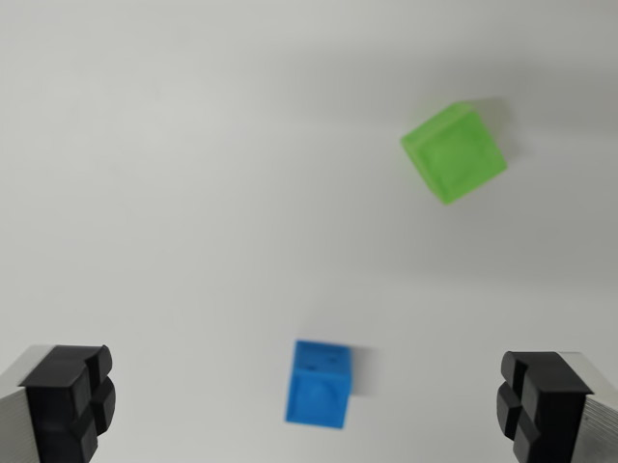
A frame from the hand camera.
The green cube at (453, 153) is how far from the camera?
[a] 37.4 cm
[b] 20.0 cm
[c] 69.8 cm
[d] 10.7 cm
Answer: [a] 37.4 cm
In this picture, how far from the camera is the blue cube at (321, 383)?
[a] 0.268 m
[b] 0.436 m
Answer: [b] 0.436 m
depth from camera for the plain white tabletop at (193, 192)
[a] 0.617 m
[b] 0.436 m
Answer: [b] 0.436 m
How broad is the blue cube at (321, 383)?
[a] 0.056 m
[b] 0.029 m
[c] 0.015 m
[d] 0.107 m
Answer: [a] 0.056 m
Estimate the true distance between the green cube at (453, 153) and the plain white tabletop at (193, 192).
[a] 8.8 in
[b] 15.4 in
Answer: [a] 8.8 in
